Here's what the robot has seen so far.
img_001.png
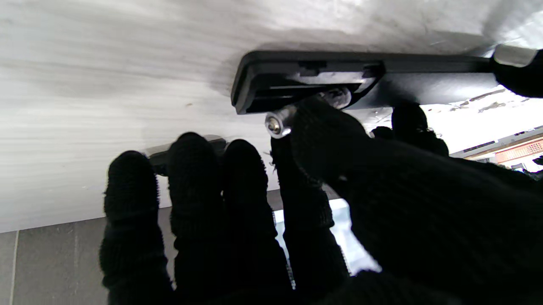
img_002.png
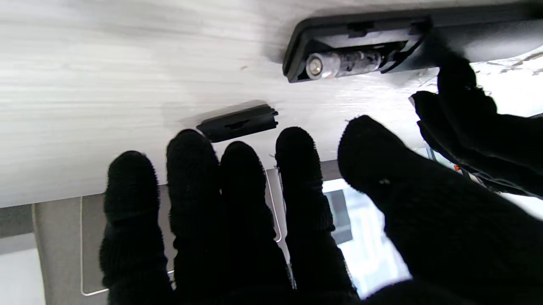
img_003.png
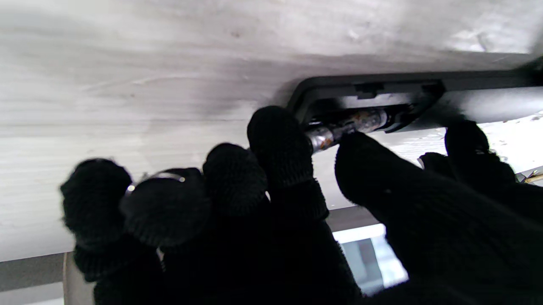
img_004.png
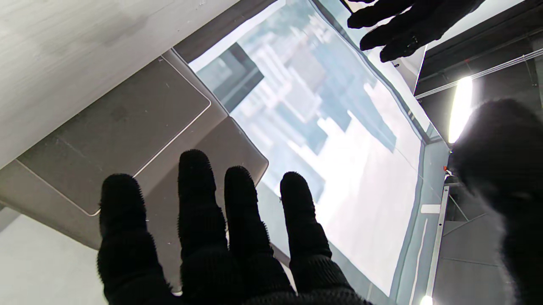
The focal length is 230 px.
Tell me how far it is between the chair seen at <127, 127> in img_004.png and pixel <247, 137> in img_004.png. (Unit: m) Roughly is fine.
It comes to 0.28 m.
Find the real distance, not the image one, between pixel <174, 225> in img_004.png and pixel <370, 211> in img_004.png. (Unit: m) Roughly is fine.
Around 0.66 m.
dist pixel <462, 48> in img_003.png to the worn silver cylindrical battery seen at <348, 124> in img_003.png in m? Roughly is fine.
Best guess: 0.05 m.
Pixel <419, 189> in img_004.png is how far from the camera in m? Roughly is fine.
Roughly 1.03 m from the viewpoint.
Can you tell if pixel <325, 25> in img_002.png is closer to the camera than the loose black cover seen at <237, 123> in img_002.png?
yes
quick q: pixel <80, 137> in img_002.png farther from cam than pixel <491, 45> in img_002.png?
yes
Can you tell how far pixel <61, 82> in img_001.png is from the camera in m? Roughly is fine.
Approximately 0.08 m.
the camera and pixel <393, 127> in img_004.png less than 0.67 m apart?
no
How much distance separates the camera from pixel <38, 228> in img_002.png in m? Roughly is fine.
0.34 m, roughly.
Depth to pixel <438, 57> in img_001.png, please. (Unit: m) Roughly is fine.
Approximately 0.11 m.
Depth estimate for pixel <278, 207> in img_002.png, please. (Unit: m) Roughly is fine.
0.51 m from the camera.
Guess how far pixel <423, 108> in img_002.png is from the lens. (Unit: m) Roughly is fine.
It's roughly 0.15 m from the lens.
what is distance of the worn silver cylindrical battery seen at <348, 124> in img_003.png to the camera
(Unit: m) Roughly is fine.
The worn silver cylindrical battery seen at <348, 124> in img_003.png sits about 0.09 m away.
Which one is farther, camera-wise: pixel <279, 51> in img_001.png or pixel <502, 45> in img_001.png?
That's pixel <502, 45> in img_001.png.
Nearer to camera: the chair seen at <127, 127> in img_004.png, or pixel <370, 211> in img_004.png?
That would be the chair seen at <127, 127> in img_004.png.
